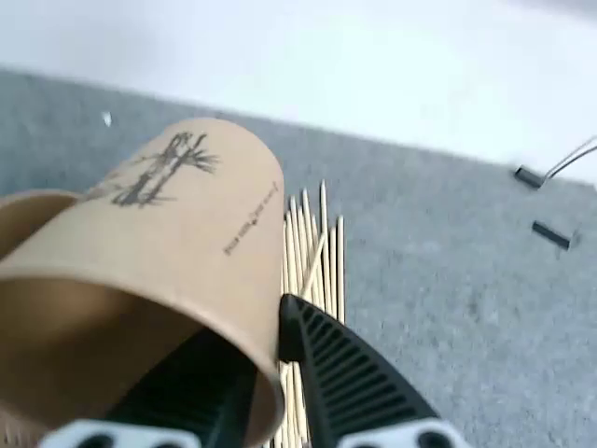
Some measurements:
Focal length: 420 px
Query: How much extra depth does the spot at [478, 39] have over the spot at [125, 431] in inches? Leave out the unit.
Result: 13.6
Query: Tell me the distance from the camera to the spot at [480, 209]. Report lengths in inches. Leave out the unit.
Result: 20.6
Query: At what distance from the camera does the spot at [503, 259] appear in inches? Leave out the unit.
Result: 19.3
